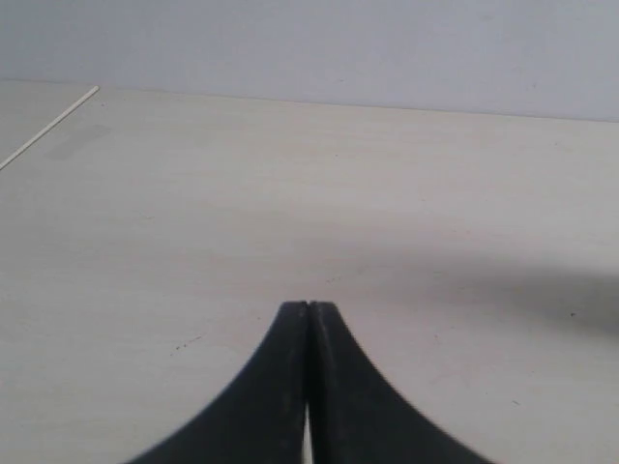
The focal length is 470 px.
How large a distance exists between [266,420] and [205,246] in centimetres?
35.8

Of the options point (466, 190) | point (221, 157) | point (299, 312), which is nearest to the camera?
point (299, 312)

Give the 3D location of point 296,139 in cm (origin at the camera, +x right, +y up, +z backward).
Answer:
(-1.3, 8.7, -58.4)

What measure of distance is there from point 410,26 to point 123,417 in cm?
53.1

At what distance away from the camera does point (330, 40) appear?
0.62 m

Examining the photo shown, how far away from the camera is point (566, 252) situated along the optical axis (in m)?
0.42

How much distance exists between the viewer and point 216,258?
1.331 ft

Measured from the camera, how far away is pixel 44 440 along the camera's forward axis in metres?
0.28

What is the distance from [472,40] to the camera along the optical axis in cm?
60.4

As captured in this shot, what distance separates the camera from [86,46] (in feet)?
2.18

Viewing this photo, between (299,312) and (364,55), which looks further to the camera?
(364,55)

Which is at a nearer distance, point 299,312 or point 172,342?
point 299,312

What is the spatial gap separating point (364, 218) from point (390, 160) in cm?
12.0

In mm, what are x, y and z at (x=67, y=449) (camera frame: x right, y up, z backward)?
(-137, -136, -273)

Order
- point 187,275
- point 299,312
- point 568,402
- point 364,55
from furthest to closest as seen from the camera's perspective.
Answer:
point 364,55, point 187,275, point 568,402, point 299,312

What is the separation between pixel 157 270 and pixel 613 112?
609 millimetres

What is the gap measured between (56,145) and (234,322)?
351 millimetres

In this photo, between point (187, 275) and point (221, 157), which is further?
point (221, 157)

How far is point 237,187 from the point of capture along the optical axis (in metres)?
0.49

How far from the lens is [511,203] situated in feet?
1.58

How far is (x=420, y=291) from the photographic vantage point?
1.244 ft

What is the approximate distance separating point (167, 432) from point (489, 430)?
192 mm

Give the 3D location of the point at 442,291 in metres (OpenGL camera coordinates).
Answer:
(0.107, -0.064, -0.380)
